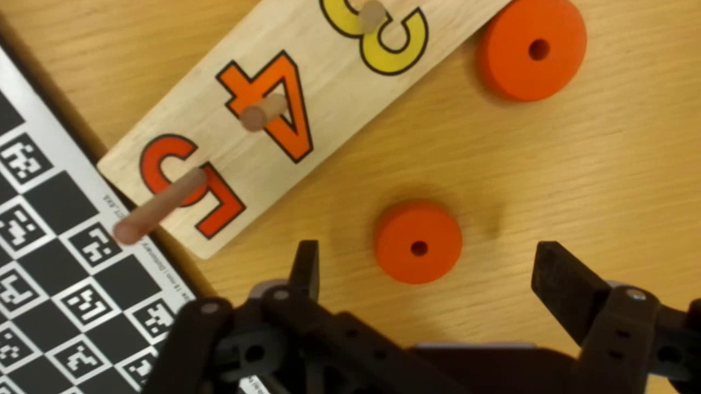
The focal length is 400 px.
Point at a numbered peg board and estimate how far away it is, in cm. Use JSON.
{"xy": [339, 109], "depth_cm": 14.3}
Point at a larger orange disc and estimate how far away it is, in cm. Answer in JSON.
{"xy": [521, 65], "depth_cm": 14.3}
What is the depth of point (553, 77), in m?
0.145
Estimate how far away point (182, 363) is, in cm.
8.7
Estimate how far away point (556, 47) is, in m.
0.141
